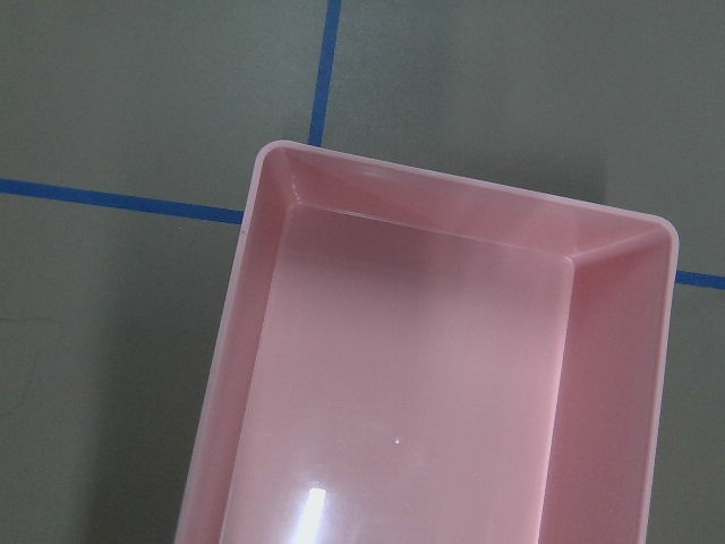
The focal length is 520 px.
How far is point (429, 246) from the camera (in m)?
0.39
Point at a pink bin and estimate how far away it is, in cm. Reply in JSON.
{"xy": [438, 363], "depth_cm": 38.2}
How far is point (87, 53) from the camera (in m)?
0.39
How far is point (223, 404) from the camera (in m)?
0.30
